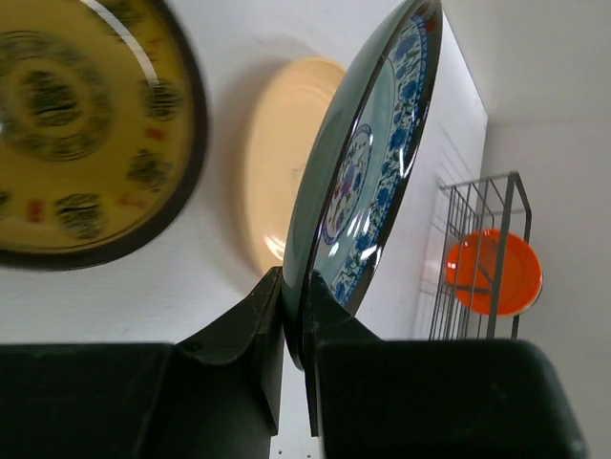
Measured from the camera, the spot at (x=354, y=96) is 105 millimeters away.
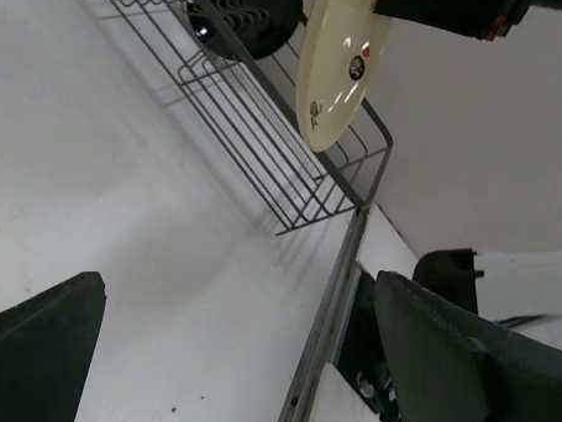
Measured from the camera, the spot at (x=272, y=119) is 694 millimeters away.
